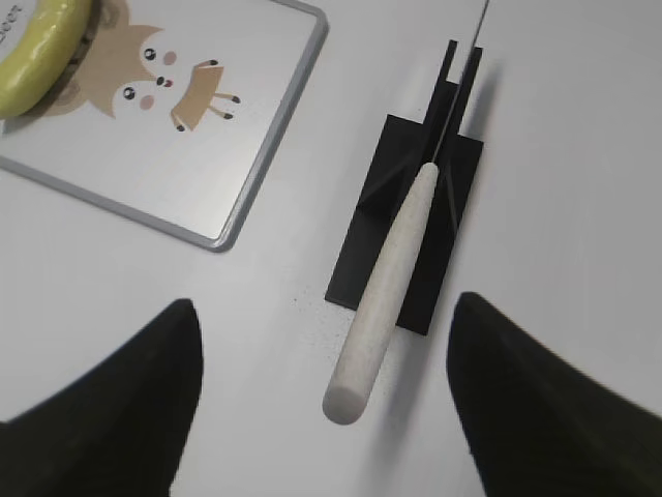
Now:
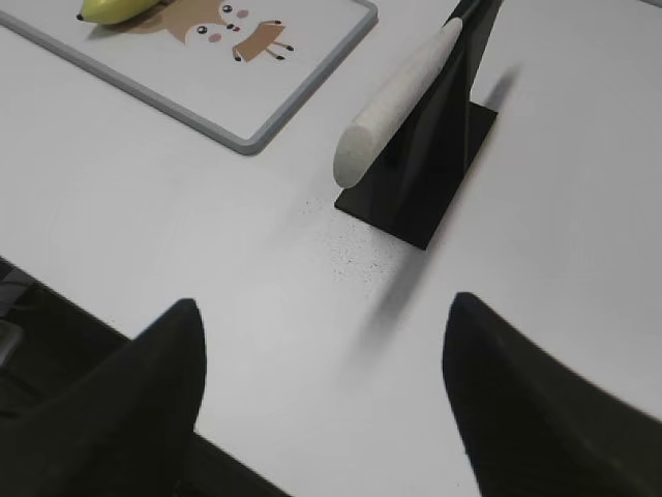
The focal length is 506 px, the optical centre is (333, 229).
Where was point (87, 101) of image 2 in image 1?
[30, 220]
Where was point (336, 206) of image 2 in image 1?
[327, 299]
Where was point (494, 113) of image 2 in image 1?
[480, 144]
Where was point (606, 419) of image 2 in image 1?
on the gripper
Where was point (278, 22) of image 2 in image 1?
[214, 62]
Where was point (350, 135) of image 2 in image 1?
[335, 396]
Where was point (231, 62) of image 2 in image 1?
[173, 134]
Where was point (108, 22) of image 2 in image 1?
[19, 112]
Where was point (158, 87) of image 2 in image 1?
[102, 186]
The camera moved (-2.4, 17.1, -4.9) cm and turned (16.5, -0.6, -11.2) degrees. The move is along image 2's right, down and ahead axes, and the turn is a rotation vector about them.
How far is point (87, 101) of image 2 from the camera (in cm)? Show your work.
Same point in image 1: (30, 220)
Lens distortion: small
With the camera's turn undone = (30, 220) rotated by (-16.5, 0.6, 11.2) degrees = (24, 307)
Shift in y = 307 − 101 = 206 px
Pixels from centre = 307 − 229 = 78 px
Depth = (focal length × move down − pixels from centre × move ahead) ÷ shift = (506 × 17.1 − 78 × (-4.9)) ÷ 206 = (8652.6 − (-382.2)) ÷ 206 = 9034.8 ÷ 206 = 43.9 cm
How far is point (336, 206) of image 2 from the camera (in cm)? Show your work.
Same point in image 1: (327, 299)
Lens distortion: small
With the camera's turn undone = (327, 299) rotated by (-16.5, 0.6, 11.2) degrees = (302, 455)
Shift in y = 455 − 206 = 249 px
Pixels from centre = 455 − 229 = 226 px
Depth = (focal length × move down − pixels from centre × move ahead) ÷ shift = (506 × 17.1 − 226 × (-4.9)) ÷ 249 = (8652.6 − (-1107.4)) ÷ 249 = 9760 ÷ 249 = 39.2 cm
